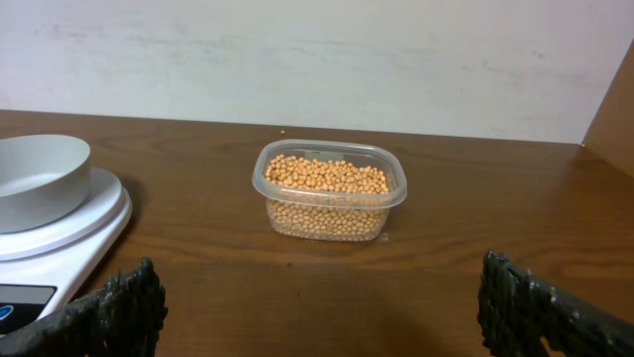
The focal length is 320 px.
(1) Say the bowl near column 45, row 168 is blown rightward. Does it drift toward the edge or the middle of the image?
Solution: the middle
(2) To move the scale near column 52, row 254 to the centre of the picture, should it be slid left or right?
Solution: right
